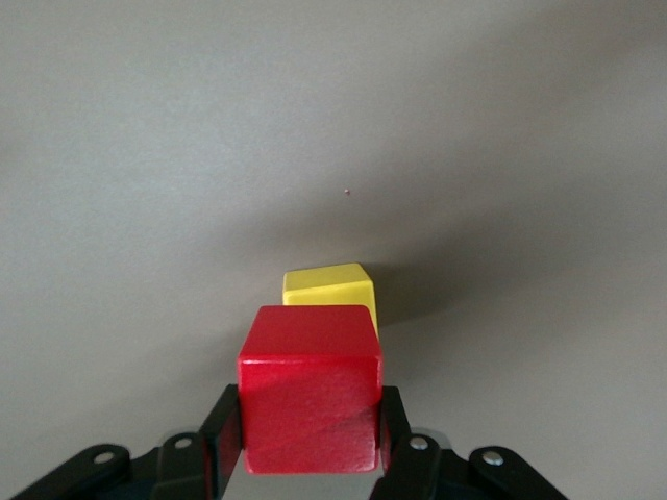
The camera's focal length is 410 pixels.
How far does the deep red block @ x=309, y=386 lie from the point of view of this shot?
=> 144 millimeters
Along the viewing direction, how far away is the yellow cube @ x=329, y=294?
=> 219 millimeters
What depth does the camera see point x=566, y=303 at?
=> 290 millimeters
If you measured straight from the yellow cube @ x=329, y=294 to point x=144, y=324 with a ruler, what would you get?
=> 129 millimeters
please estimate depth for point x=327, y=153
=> 249 millimeters
